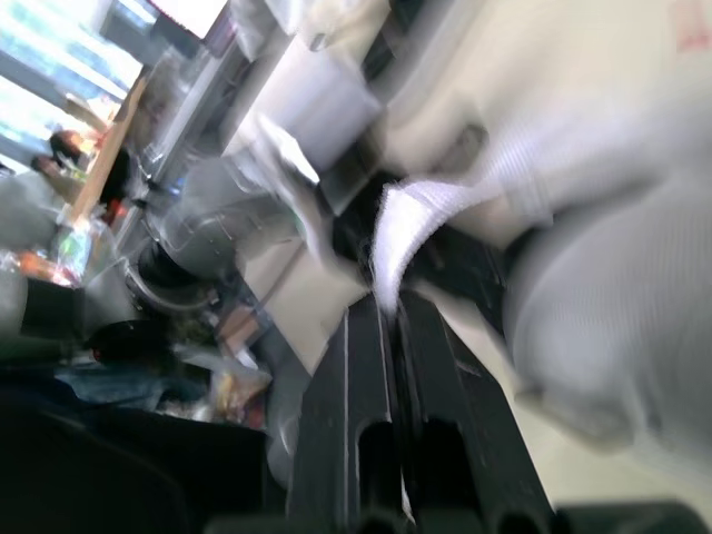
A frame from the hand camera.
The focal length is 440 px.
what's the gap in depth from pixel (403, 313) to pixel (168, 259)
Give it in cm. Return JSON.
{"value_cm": 20.4}
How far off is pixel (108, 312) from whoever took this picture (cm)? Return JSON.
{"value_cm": 30.7}
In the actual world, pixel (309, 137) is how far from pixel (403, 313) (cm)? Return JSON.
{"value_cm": 9.3}
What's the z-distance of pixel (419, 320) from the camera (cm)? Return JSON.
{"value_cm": 7.9}
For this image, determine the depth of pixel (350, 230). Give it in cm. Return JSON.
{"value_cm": 17.1}
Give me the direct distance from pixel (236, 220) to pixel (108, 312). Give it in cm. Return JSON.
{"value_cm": 13.1}
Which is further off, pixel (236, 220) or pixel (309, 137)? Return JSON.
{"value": "pixel (236, 220)"}
